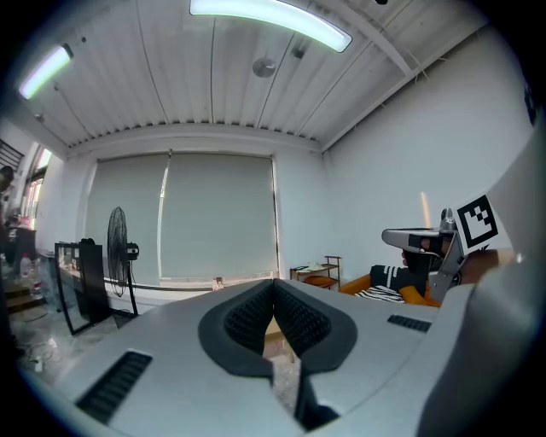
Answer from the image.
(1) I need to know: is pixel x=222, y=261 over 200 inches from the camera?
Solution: No
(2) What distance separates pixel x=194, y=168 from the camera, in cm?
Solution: 195.1 centimetres.
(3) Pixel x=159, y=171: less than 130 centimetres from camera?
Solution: No
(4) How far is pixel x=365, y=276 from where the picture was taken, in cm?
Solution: Somewhere near 155.6 centimetres.
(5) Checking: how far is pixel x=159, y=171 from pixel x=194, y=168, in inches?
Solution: The distance is about 25.7 inches.
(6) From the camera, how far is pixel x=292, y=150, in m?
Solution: 2.393 metres from the camera.
